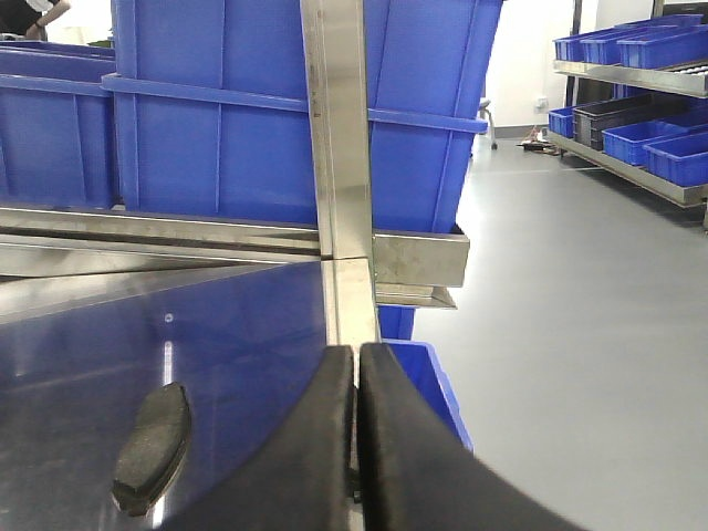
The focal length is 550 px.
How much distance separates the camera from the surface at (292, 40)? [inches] 25.4 in
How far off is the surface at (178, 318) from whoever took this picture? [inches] 20.8 in
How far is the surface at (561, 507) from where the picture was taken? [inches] 51.7 in
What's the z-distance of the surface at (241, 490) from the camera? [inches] 2.6 in
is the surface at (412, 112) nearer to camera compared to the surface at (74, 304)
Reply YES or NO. NO
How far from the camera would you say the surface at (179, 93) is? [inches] 25.3 in
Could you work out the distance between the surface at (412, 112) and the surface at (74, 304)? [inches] 17.4 in
